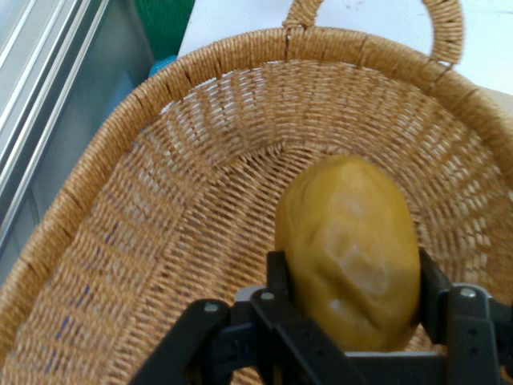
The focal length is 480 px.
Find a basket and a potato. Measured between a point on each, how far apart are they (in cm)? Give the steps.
Basket: pixel (175, 200), depth ≈ 33.4 cm
Potato: pixel (351, 253), depth ≈ 15.2 cm
Difference in the image plane ≈ 8.7 cm
Depth difference = 33.4 - 15.2 = 18.2 cm
Distance = √(difference in the image plane² + depth difference²) = √(8.7² + 18.2²) = 20.2 cm
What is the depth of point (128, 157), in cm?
30.5
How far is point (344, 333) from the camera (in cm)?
15.1
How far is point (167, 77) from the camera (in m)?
0.302
